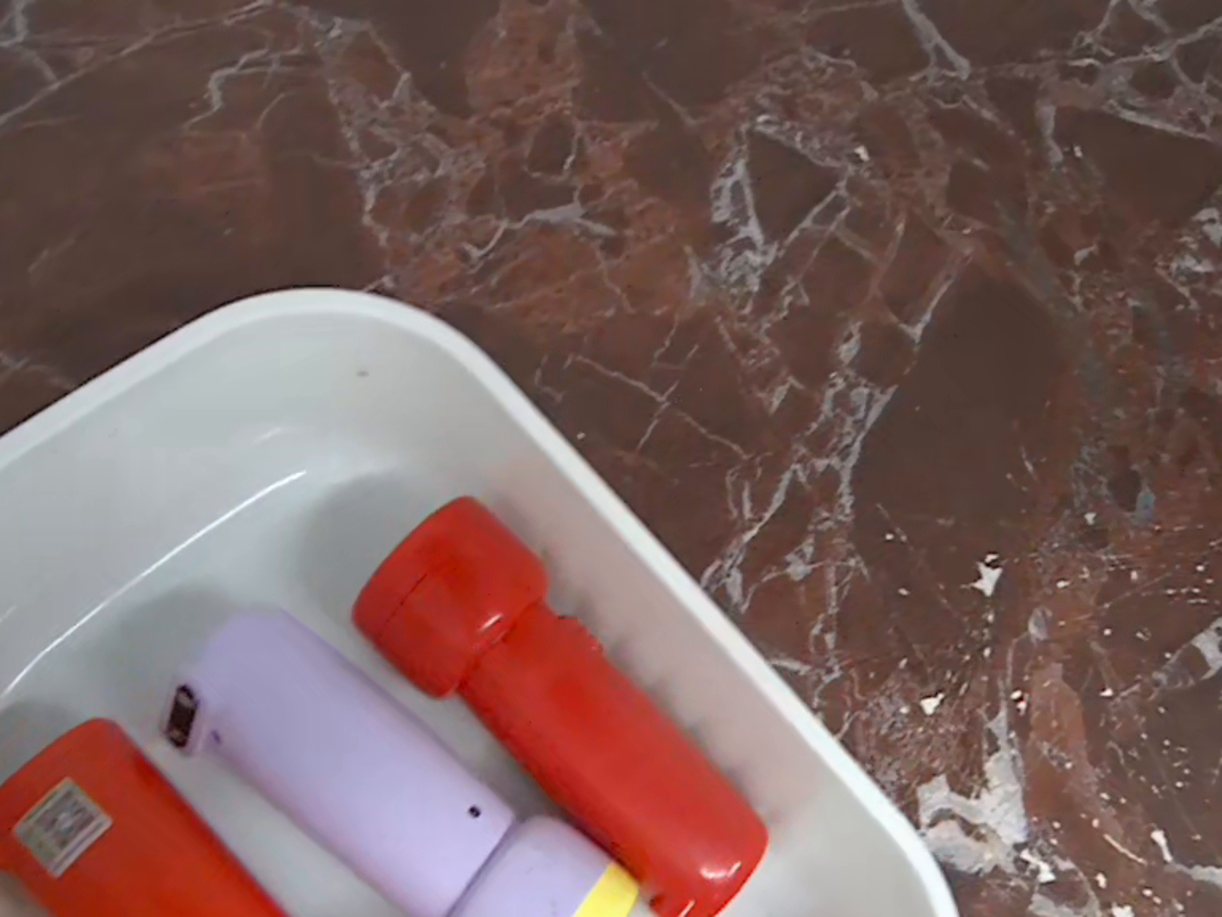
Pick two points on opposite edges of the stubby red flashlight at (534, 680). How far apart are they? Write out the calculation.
Physical size ~ 12.0 cm
Opposite edges: (398, 544), (741, 887)
Apparent size = sqrt((741 - 398)**2 + (887 - 544)**2) = 485 px
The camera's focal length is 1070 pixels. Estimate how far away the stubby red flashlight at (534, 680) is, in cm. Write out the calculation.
Distance = focal length * physical size / apparent size = 1070 * 12.0 / 485 = 26.5 cm
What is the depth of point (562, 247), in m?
0.365
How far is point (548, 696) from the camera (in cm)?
27.6
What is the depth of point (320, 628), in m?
0.300
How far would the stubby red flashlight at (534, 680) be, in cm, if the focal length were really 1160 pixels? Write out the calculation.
Distance = focal length * physical size / apparent size = 1160 * 12.0 / 485 = 28.7 cm
